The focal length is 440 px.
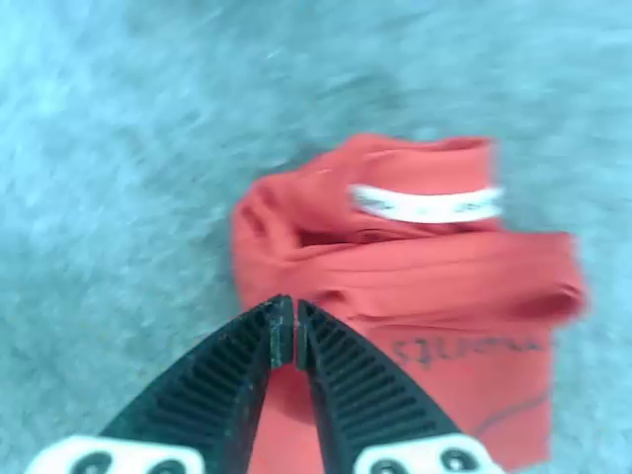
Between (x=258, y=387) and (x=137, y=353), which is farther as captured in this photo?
(x=137, y=353)

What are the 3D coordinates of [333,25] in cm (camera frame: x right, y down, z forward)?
(0.3, -7.5, 15.7)

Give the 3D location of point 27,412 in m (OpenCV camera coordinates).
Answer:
(-0.137, 0.080, 0.204)

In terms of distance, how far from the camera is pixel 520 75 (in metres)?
0.167

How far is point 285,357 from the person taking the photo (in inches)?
4.86

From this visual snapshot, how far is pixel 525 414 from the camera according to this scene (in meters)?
0.185

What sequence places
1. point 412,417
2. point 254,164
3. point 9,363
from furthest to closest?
point 9,363
point 254,164
point 412,417

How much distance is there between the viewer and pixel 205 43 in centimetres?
15.7

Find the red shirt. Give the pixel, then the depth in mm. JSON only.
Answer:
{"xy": [415, 277], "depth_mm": 149}

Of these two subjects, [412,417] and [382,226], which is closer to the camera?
[412,417]

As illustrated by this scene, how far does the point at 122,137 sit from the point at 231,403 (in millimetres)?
118

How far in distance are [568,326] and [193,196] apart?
6.96 inches

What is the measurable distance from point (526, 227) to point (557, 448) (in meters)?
0.126

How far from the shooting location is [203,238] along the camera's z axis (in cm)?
18.1

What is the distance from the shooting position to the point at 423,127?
6.75 inches

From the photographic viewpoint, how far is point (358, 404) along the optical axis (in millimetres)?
91

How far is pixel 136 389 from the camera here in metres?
0.204
